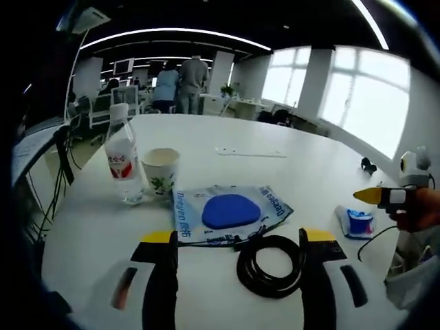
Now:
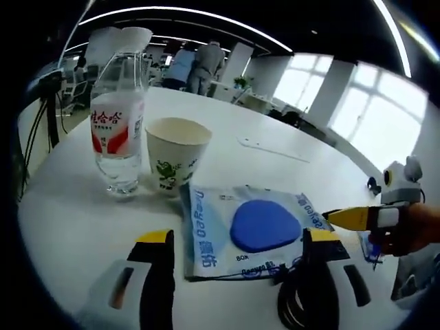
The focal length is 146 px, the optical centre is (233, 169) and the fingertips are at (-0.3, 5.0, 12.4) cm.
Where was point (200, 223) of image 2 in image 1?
[181, 212]
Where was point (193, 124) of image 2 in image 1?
[170, 151]
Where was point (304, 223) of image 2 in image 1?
[265, 208]
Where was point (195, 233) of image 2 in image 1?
[177, 217]
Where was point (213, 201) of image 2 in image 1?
[190, 198]
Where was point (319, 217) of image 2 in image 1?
[279, 202]
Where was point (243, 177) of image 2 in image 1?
[217, 179]
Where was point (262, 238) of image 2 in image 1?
[225, 220]
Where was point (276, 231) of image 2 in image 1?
[237, 214]
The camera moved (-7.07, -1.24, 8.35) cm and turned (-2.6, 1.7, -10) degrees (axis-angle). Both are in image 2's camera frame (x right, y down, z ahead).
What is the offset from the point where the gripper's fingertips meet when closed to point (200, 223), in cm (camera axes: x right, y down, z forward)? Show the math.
In image 1: (181, 212)
Lens distortion: too large to triangulate
Depth by eye ≈ 14.4 cm
Right of the camera ≈ -3.5 cm
Down from the camera ≈ 5.7 cm
Offset = (right, down, depth) - fingertips = (-3.5, 5.7, 14.4) - (-0.3, 5.0, 12.4) = (-3.2, 0.7, 2.0) cm
Between the fingers? no
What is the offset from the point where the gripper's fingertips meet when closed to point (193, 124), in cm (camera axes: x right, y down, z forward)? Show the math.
In image 1: (170, 151)
Lens distortion: too large to triangulate
Depth by eye ≈ 17.4 cm
Right of the camera ≈ -5.1 cm
Down from the camera ≈ -5.7 cm
Offset = (right, down, depth) - fingertips = (-5.1, -5.7, 17.4) - (-0.3, 5.0, 12.4) = (-4.8, -10.7, 5.0) cm
Between the fingers? no
